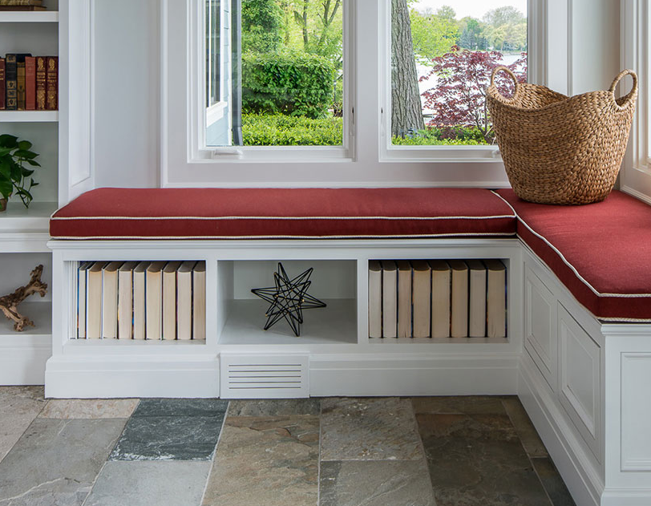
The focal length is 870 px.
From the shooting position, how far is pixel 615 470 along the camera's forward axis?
6.78 feet

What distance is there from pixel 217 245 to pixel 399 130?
1.07 metres

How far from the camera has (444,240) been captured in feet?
9.89

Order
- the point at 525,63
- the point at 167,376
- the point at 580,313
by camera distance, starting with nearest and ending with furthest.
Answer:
the point at 580,313
the point at 167,376
the point at 525,63

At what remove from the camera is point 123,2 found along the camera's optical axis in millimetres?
3509

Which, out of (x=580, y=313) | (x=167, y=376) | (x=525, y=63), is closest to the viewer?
(x=580, y=313)

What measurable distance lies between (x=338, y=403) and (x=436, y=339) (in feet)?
1.40

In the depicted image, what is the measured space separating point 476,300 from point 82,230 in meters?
1.40

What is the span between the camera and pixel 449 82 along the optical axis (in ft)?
12.0

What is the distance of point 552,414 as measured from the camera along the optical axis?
8.42 feet

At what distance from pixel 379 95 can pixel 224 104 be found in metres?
0.65

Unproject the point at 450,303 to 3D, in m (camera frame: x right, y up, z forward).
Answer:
(0.45, -0.18, 3.12)

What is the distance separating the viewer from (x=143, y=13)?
3.53 metres

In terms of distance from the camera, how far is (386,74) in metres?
3.60

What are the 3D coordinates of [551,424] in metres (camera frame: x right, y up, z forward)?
(0.66, -0.50, 2.55)

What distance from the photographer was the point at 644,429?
6.75 ft

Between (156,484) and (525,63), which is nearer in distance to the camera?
(156,484)

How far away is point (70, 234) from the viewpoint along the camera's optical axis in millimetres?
3002

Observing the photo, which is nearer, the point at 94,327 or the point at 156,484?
the point at 156,484

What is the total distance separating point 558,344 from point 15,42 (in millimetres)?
2428

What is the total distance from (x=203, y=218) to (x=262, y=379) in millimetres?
598

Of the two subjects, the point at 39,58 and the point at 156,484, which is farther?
the point at 39,58

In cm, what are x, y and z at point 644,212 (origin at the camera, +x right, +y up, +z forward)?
(108, 14, 294)
